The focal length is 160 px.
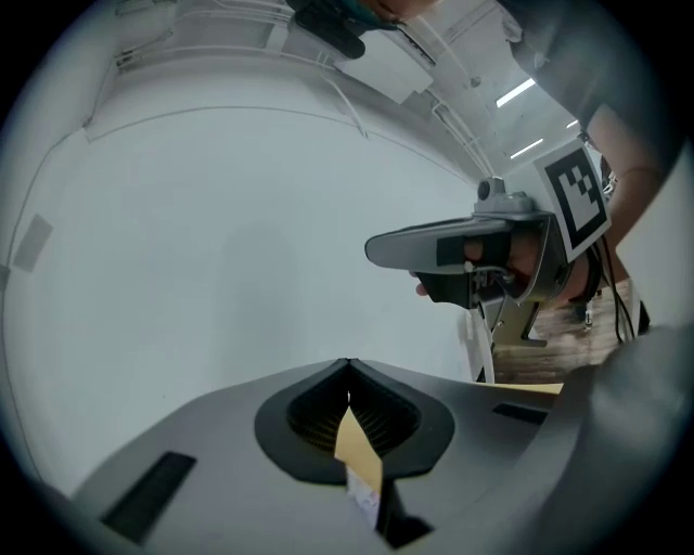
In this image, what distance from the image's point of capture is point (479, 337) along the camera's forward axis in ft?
2.69

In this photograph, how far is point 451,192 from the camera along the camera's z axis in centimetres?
154.6

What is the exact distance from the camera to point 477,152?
91.53 inches

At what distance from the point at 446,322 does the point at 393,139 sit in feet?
5.03

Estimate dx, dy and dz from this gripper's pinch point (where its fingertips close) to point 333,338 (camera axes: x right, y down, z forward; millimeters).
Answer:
(-52, 142, 394)

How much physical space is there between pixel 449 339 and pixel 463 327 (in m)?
0.23

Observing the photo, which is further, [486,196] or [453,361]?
[453,361]

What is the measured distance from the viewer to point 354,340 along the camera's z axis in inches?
21.18

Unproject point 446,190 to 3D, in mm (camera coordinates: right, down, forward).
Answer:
(1043, -927, 1454)

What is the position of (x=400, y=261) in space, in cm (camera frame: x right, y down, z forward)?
(4.1, -1.2, 12.3)

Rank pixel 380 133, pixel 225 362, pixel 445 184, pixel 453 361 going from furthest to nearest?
1. pixel 445 184
2. pixel 380 133
3. pixel 453 361
4. pixel 225 362

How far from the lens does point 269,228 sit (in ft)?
1.58

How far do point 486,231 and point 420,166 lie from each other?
5.420 feet

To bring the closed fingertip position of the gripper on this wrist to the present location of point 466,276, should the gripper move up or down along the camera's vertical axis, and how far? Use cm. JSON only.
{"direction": "up", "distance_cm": 5.4}

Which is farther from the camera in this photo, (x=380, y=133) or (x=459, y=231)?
(x=380, y=133)

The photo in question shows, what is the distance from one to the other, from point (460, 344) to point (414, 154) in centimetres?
169.0

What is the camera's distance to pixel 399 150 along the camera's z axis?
1.16 meters

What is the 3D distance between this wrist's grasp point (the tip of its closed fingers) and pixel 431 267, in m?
0.08

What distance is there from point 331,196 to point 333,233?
0.586ft

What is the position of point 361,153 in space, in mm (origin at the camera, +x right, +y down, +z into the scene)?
(87, -757, 852)

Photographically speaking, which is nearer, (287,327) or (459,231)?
(459,231)

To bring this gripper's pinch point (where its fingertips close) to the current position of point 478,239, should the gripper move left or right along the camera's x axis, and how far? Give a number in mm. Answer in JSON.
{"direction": "right", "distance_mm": 86}

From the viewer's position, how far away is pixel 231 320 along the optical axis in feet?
1.22

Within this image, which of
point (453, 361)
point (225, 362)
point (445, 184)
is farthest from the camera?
point (445, 184)

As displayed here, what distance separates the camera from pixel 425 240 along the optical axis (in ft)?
0.35

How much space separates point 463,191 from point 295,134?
2366mm

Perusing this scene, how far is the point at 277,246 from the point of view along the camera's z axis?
0.48m
